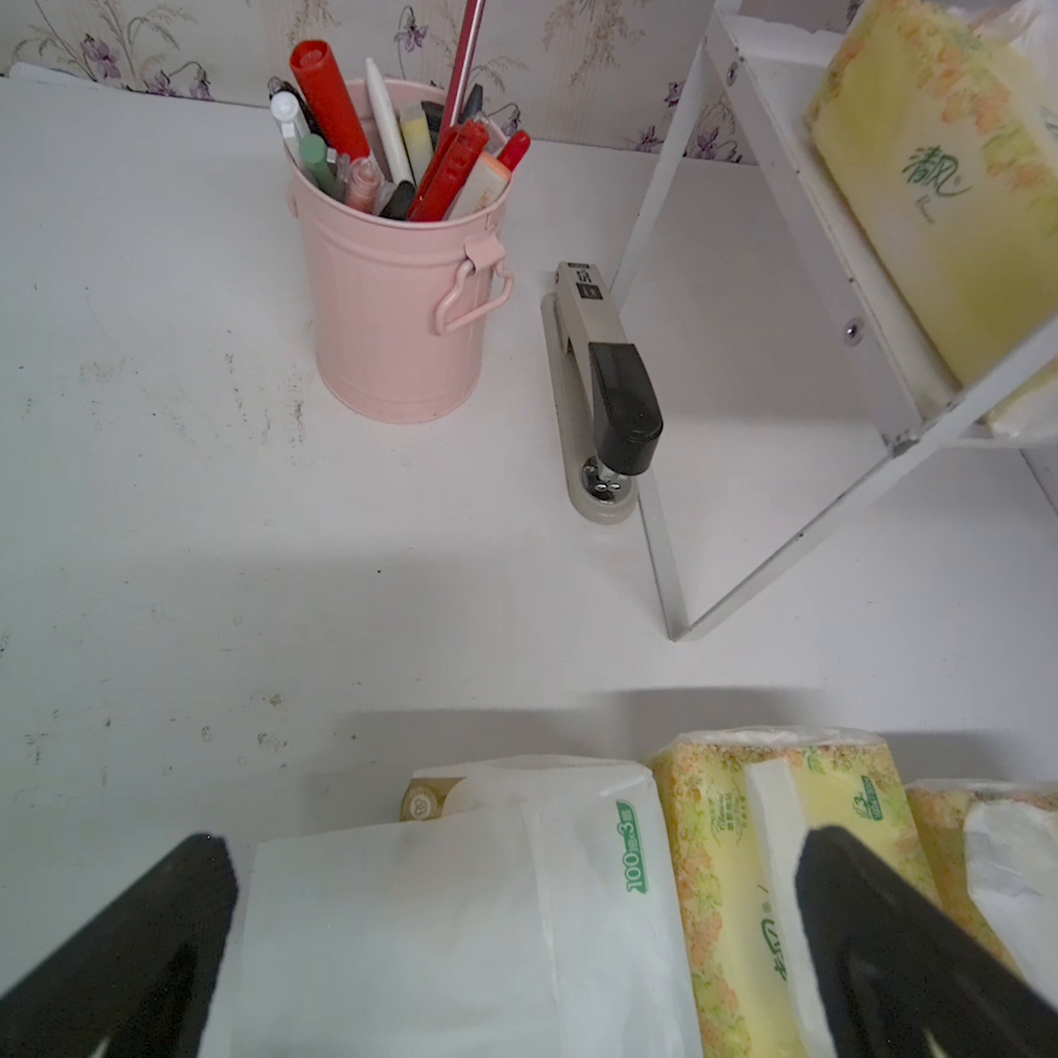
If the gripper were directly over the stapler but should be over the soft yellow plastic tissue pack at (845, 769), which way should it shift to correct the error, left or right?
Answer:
right
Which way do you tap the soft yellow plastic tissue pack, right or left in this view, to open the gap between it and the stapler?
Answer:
right
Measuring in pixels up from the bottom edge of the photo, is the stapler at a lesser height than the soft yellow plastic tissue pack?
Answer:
no
